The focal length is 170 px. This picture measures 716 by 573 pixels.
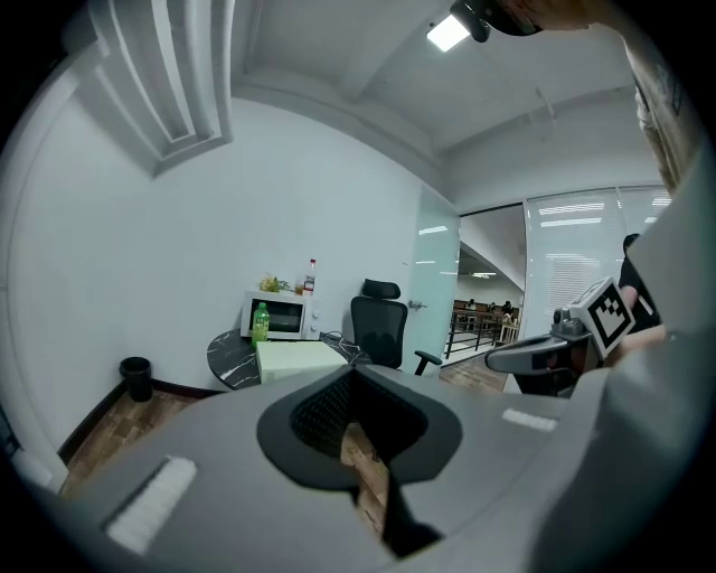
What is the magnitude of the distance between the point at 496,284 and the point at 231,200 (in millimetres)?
6456

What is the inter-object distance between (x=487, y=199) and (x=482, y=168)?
0.52 metres

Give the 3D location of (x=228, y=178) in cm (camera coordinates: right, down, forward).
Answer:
(-92.6, -76.7, 92.8)

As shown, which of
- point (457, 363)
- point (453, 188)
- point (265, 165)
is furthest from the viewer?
point (457, 363)

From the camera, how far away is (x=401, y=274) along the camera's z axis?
173.7 cm

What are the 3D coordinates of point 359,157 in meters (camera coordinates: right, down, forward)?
(0.028, -1.252, 1.433)

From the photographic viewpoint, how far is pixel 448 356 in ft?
8.46

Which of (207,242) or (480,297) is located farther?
(480,297)

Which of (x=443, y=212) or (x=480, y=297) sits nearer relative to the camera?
(x=443, y=212)

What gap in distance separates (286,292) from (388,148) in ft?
7.13

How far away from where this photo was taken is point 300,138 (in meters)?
1.15

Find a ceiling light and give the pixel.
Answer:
(448, 31)

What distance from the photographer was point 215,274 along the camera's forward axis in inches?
37.29

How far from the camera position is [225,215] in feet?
3.12

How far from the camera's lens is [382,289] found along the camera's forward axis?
1470 millimetres

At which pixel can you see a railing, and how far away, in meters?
(476, 320), 3.581 meters

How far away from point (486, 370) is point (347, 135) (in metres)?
4.08

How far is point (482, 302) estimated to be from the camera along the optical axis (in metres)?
4.43

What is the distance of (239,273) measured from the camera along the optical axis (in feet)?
3.38
